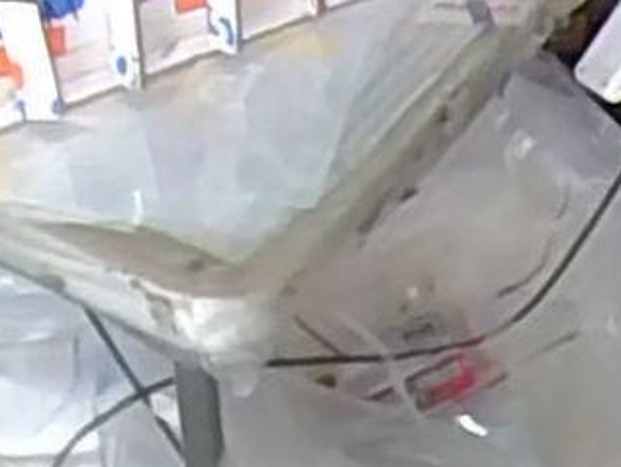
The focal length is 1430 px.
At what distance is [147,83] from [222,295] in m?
0.184

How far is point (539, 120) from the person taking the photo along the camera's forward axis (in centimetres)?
121.4

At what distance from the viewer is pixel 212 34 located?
34.01 inches

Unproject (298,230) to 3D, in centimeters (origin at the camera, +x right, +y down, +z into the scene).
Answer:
(-0.6, -0.2, 75.4)

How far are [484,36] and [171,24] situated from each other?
193 millimetres

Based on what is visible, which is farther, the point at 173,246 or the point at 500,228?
the point at 500,228

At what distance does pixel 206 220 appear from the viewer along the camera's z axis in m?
0.753

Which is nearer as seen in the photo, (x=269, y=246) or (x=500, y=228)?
(x=269, y=246)

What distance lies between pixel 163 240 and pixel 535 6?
30.7 centimetres

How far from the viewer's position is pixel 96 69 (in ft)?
2.767

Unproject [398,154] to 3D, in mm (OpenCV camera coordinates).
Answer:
(49, -45, 805)

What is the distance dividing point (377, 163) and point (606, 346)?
44.1cm

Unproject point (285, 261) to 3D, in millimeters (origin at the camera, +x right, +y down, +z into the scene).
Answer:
(-13, 14, 745)

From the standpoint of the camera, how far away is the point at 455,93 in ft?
2.786

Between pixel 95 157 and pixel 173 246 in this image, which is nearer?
pixel 173 246

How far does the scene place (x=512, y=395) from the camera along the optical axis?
116.8cm

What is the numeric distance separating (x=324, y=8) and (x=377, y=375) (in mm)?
369

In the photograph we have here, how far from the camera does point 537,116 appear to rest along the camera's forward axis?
1.215 m

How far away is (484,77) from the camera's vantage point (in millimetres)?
882

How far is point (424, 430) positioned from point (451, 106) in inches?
13.18

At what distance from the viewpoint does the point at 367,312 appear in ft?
4.128

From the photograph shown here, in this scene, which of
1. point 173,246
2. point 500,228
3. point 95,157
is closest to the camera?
point 173,246

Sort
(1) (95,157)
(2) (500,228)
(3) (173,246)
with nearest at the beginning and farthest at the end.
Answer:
(3) (173,246), (1) (95,157), (2) (500,228)
